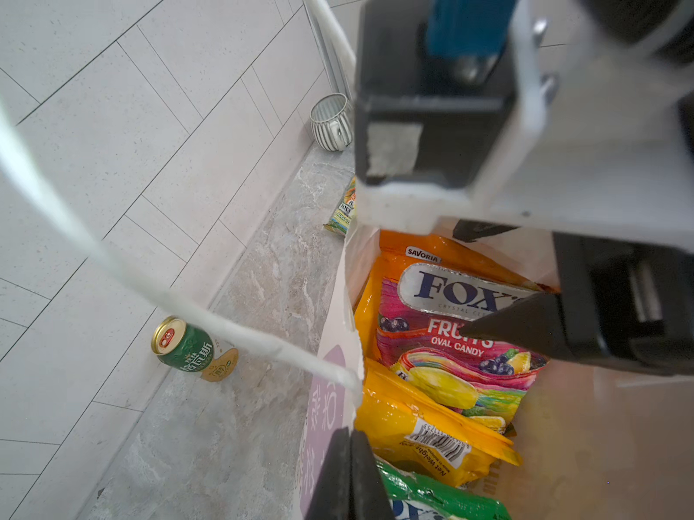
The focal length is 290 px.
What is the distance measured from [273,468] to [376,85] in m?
0.43

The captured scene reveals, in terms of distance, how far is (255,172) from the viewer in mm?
622

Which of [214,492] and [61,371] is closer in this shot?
[214,492]

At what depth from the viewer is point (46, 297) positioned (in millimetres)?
372

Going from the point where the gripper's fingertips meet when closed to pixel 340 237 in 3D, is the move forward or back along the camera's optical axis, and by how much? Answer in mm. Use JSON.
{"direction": "forward", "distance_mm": 443}

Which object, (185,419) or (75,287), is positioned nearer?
(75,287)

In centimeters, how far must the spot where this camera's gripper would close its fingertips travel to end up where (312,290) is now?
40.3

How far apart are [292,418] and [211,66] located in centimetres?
55.0

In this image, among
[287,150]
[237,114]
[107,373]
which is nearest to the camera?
[107,373]

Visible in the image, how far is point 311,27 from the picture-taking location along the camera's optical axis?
0.69m

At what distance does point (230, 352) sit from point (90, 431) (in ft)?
0.80

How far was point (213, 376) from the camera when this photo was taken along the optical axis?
1.403ft

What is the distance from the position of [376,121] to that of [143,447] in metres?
0.58

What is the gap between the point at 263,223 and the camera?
62.8cm

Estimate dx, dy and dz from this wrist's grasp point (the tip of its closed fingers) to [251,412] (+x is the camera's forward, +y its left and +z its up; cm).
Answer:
(32.2, 13.8, -15.3)

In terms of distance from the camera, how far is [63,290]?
15.20 inches

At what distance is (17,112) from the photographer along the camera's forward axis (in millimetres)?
331

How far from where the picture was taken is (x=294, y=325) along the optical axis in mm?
466

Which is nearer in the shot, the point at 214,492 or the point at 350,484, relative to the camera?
the point at 350,484

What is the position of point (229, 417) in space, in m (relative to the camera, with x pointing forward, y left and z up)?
(0.419, 0.175, -0.220)

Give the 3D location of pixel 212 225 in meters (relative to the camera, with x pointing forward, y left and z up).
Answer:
(0.558, 0.258, 0.060)

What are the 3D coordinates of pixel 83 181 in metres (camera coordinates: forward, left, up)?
(0.389, 0.351, 0.097)

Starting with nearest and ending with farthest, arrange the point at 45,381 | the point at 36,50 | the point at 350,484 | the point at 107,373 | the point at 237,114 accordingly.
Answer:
the point at 350,484 → the point at 36,50 → the point at 45,381 → the point at 107,373 → the point at 237,114

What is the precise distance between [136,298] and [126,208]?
0.14m

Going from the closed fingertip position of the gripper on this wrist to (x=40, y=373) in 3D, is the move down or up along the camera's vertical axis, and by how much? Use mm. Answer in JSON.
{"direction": "down", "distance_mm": 86}

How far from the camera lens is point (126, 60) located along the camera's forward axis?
16.12 inches

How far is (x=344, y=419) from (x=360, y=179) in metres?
0.08
